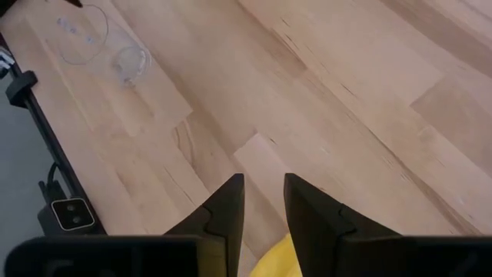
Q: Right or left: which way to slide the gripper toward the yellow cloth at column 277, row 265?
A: Right.
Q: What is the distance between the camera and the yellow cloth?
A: 0.250 meters.
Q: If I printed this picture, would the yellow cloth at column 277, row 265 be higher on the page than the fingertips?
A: No.
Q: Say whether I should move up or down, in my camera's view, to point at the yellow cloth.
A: Down.
